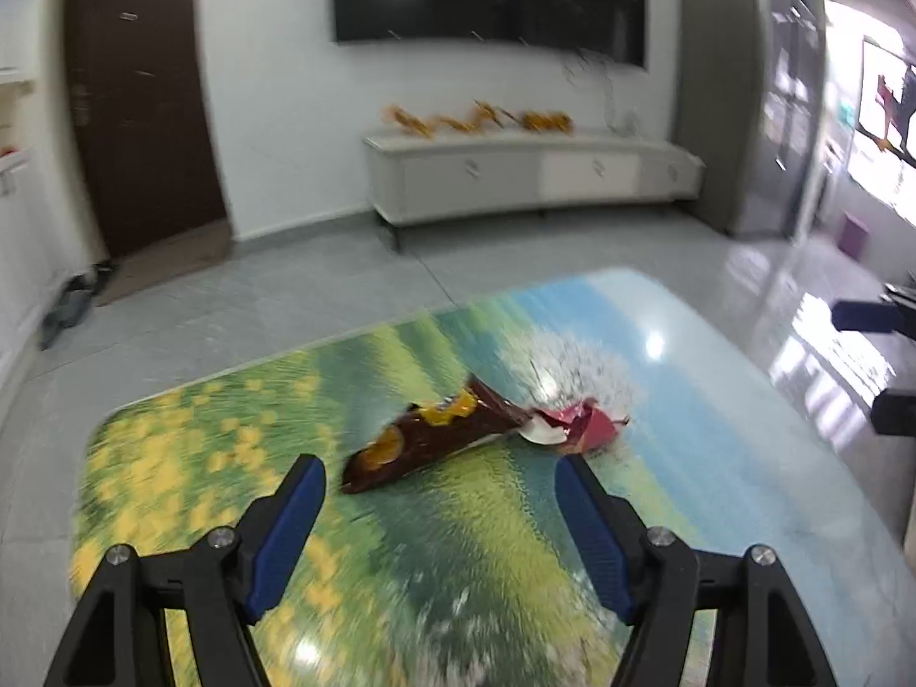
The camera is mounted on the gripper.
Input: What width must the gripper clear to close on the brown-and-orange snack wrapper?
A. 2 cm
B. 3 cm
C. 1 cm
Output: B
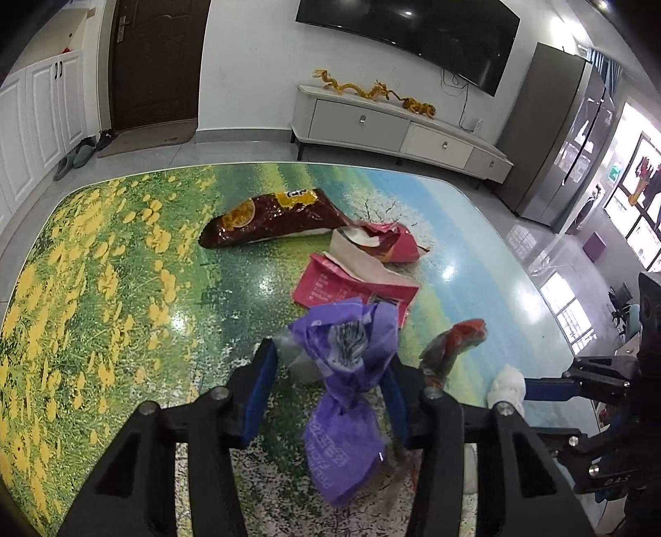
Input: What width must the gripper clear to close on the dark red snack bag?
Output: 3 cm
